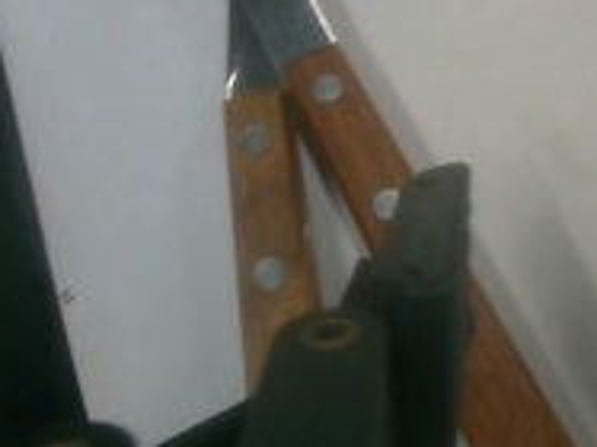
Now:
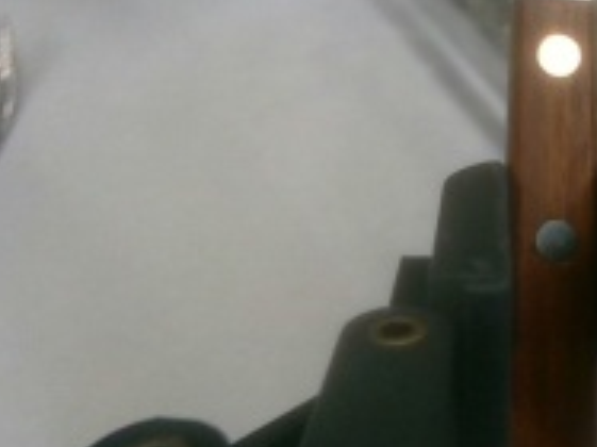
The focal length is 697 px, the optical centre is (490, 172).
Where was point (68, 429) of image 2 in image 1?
hidden
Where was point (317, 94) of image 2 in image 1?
out of view
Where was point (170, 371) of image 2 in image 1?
[572, 222]
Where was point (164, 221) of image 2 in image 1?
[552, 12]
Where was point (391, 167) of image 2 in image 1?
out of view
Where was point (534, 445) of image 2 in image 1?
on the gripper
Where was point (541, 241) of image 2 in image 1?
moved
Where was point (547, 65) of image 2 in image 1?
moved
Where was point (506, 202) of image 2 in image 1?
on the gripper
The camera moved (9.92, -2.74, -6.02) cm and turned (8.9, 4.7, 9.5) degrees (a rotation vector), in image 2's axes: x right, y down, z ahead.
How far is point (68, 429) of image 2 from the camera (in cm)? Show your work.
Same point in image 1: hidden, so can't triangulate
Depth by eye ≈ 19.1 cm
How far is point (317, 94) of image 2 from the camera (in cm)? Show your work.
Same point in image 1: out of view, so can't triangulate
Depth by eye ≈ 23.5 cm
